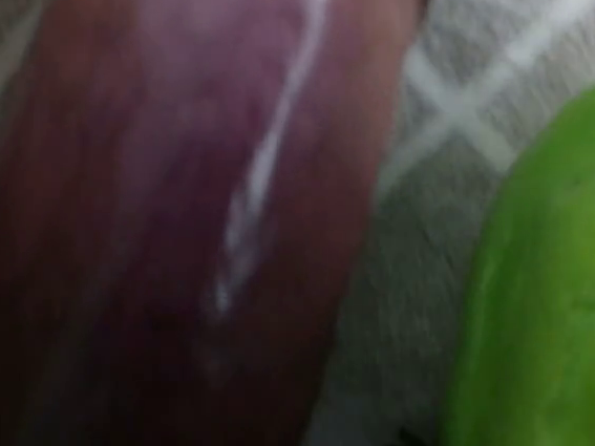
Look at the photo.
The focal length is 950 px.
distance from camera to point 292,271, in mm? 79
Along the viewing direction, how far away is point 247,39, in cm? 8
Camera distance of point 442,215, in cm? 11
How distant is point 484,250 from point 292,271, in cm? 3
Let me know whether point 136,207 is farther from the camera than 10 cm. nope
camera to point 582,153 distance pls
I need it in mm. 94
